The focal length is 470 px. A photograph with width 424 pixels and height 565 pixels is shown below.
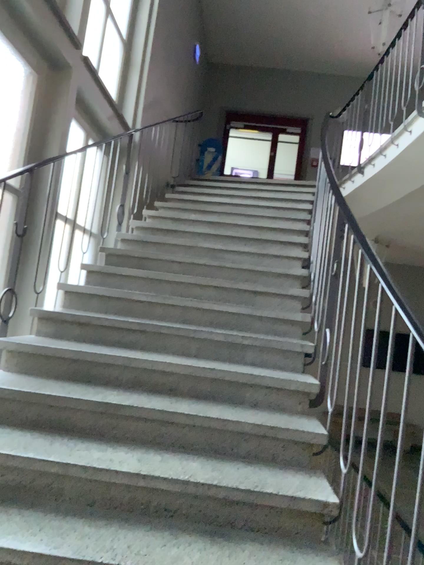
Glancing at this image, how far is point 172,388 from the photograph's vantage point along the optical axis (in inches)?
91.0

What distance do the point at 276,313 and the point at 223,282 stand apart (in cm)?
52

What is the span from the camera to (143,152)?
4.72 meters

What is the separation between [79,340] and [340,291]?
143cm

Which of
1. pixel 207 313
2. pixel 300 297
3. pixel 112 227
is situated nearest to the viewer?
pixel 207 313

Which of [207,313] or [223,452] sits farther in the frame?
[207,313]

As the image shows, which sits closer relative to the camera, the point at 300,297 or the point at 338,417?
the point at 338,417

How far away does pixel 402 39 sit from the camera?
4145 millimetres

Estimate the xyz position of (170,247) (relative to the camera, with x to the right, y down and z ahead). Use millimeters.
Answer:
(-336, -238, 3871)

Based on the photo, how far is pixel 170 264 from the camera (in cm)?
355

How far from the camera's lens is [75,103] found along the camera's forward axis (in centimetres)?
377

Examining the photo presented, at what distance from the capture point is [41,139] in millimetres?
3365

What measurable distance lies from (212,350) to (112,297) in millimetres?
829

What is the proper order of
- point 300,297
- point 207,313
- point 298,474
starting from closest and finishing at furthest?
point 298,474 → point 207,313 → point 300,297

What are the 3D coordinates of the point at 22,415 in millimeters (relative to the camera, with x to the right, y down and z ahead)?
(-806, 591, 2020)

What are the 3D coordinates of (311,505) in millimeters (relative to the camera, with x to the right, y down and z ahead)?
(356, 814, 1683)

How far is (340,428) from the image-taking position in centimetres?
187

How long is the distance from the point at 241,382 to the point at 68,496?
36.9 inches

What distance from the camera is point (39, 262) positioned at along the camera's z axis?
2.72 meters

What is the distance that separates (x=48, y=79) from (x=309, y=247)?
89.0 inches

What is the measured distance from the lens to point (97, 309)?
2971 millimetres

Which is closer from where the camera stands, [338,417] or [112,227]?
[338,417]

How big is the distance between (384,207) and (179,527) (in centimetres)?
419
